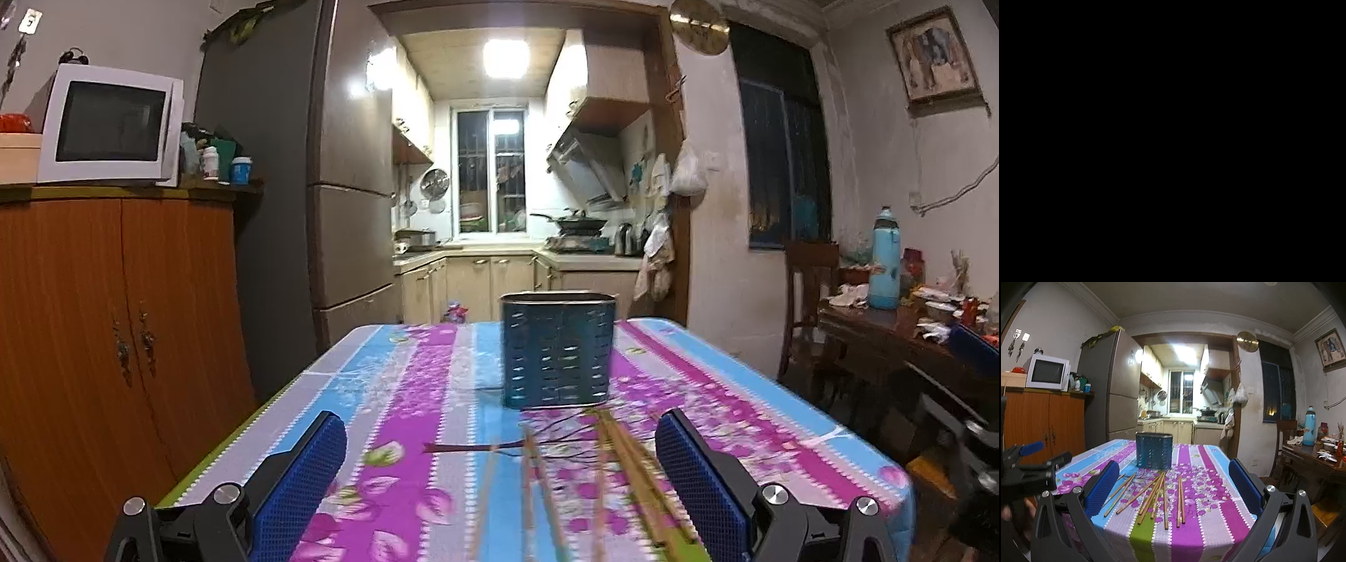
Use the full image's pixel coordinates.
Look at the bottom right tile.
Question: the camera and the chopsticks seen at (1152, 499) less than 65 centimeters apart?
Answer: yes

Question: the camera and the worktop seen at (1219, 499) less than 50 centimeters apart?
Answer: yes

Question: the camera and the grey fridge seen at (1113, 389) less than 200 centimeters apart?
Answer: yes

